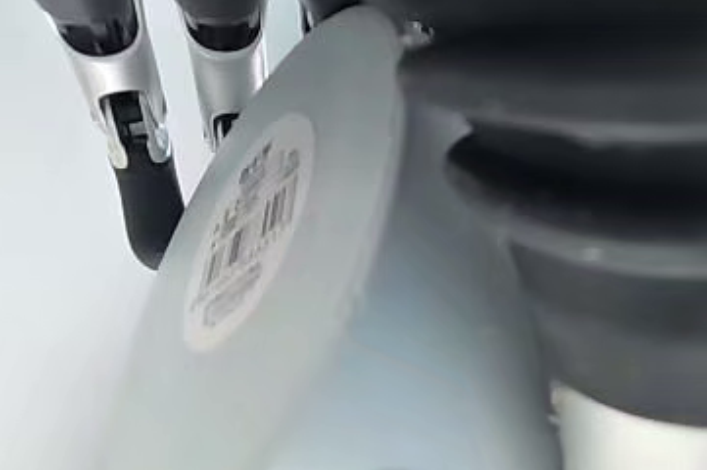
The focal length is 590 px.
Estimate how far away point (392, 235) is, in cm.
7.5
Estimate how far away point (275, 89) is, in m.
0.122
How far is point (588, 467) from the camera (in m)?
0.073
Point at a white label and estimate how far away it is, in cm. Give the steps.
Pixel: (259, 208)
Endpoints: (203, 348), (298, 114)
Span in pixels = sqrt((298 - 203)^2 + (348 - 114)^2) = 253 px
Real span ≈ 4.5 cm
Depth = focal length * real span / span in pixels = 590 * 4.5 / 253 = 10.5 cm
